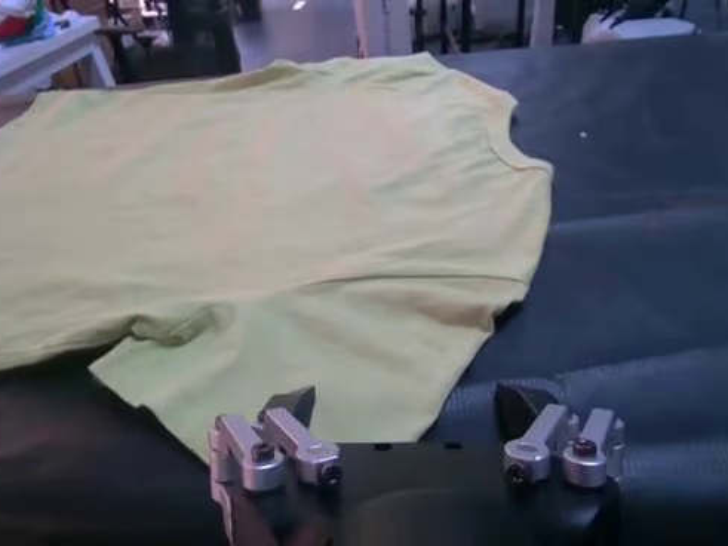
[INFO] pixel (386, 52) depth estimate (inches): 48.2
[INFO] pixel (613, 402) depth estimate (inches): 8.7
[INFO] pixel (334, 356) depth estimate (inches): 10.3
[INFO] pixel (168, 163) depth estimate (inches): 18.5
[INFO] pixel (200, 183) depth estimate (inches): 16.9
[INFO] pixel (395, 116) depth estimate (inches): 19.2
